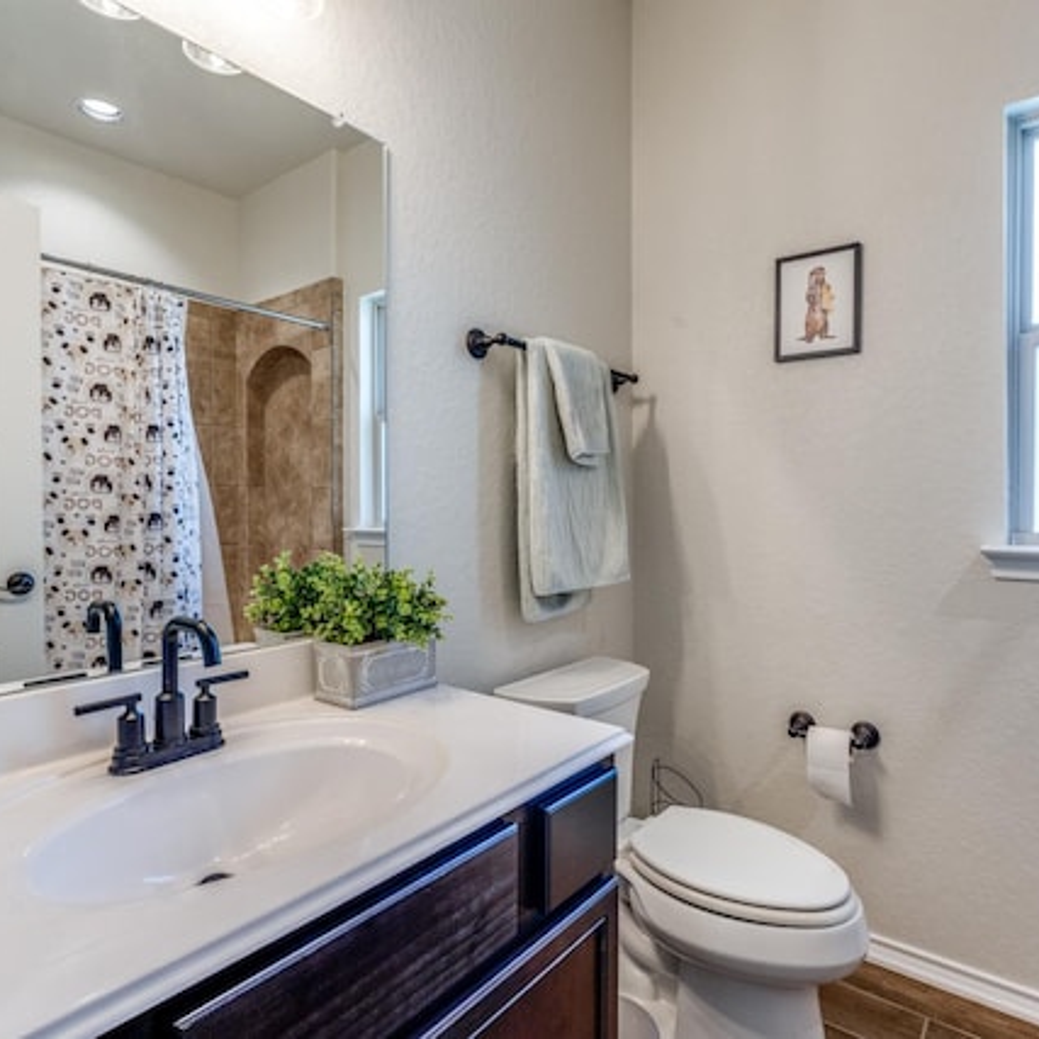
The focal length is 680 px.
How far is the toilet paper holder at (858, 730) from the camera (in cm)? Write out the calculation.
Edge pixels: (786, 725), (881, 739)
Actual span ~ 23.3 cm
Apparent span = sqrt((881 - 786)**2 + (739 - 725)**2) = 96 px
Distance = focal length * actual span / apparent span = 680 * 23.3 / 96 = 165.0 cm
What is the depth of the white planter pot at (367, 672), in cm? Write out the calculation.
Edge pixels: (313, 675), (437, 675)
Actual span ~ 20.6 cm
Apparent span = 437 - 313 = 124 px
Distance = focal length * actual span / apparent span = 680 * 20.6 / 124 = 113.0 cm
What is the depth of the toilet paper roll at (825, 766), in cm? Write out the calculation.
Edge pixels: (834, 727), (834, 802)
Actual span ~ 17.8 cm
Apparent span = 802 - 727 = 75 px
Distance = focal length * actual span / apparent span = 680 * 17.8 / 75 = 161.4 cm
